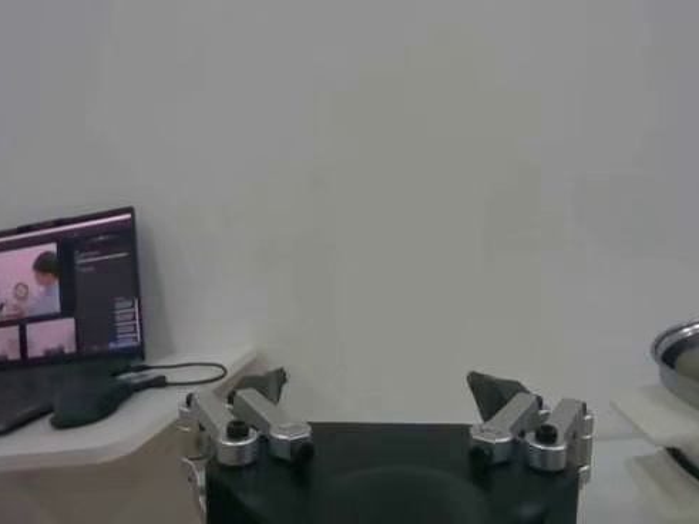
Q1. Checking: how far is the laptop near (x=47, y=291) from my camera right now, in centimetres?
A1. 79.5cm

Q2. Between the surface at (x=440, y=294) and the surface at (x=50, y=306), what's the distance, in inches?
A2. 25.5in

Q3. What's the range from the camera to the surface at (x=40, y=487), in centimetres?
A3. 88.3cm

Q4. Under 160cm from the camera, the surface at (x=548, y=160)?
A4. yes

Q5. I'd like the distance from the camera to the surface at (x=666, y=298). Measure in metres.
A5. 0.649m

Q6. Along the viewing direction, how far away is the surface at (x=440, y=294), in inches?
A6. 28.0in

